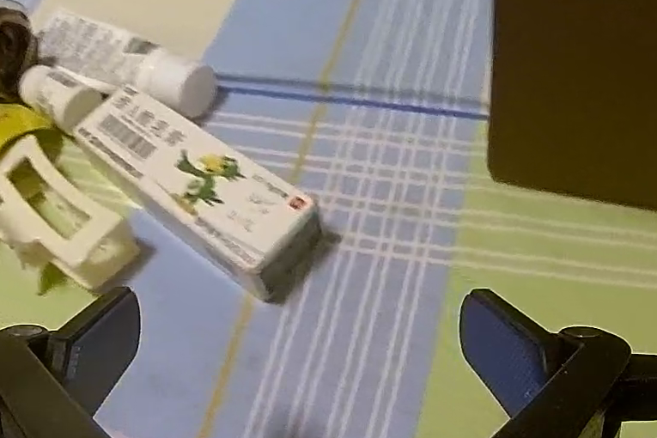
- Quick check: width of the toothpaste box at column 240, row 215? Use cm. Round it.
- 4 centimeters
